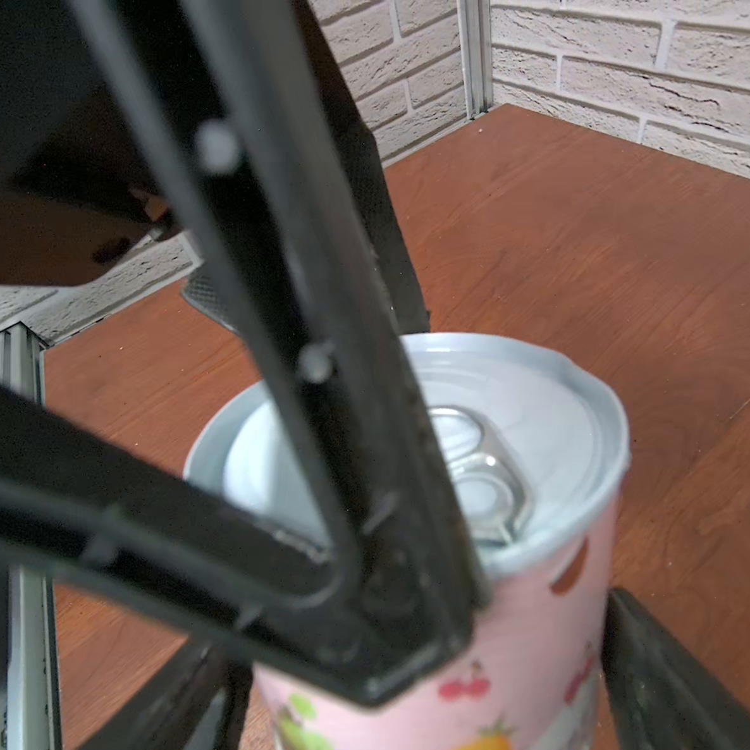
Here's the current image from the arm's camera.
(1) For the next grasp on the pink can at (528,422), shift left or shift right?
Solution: right
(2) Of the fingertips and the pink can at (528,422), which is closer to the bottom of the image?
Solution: the fingertips
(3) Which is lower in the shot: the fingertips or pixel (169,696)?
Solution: pixel (169,696)
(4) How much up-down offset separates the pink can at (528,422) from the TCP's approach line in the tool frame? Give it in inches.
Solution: up 2.0 inches
